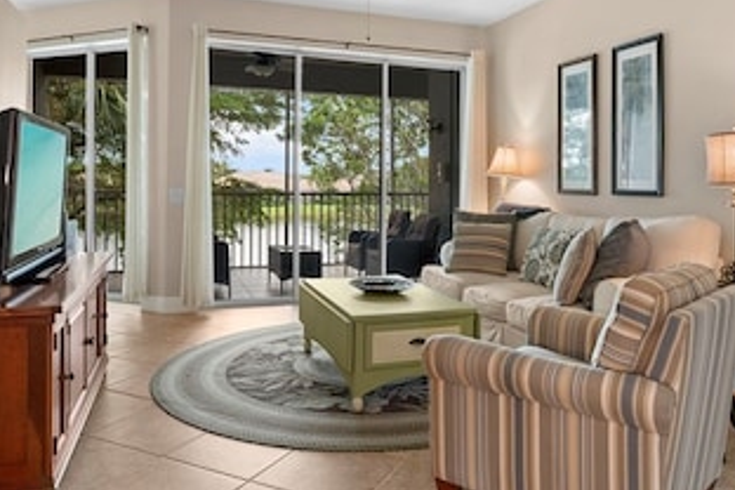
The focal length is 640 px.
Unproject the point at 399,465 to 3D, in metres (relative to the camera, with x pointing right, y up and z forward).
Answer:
(0.13, -0.87, 2.65)

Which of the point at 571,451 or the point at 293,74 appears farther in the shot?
the point at 293,74

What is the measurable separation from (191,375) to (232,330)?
1020mm

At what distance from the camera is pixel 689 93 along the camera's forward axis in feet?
12.2

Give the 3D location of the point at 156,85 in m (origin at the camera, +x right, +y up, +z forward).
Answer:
(-1.74, 1.34, 5.27)

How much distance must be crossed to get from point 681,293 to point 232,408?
218cm

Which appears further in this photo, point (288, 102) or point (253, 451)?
point (288, 102)

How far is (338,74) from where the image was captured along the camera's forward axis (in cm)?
588

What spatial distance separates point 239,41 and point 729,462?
459 cm

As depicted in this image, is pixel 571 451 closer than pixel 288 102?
Yes

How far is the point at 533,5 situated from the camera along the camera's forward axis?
17.3ft

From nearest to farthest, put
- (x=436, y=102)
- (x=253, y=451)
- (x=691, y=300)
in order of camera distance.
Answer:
1. (x=691, y=300)
2. (x=253, y=451)
3. (x=436, y=102)

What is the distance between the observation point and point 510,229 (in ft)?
15.6

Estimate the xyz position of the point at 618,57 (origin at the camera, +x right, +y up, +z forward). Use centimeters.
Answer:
(177, 132, 430)

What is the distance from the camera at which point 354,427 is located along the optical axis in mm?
2991

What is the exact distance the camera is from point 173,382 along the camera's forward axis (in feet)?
11.9

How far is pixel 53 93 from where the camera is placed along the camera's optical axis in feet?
19.3

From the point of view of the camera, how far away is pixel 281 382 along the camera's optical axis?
3600 mm

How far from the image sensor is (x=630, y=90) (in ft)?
13.8

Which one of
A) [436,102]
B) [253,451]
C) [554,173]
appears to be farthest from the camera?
[436,102]

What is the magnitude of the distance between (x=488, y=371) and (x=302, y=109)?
4.18 m

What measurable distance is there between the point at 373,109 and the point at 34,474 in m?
4.45

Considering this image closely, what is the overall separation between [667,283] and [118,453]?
88.3 inches
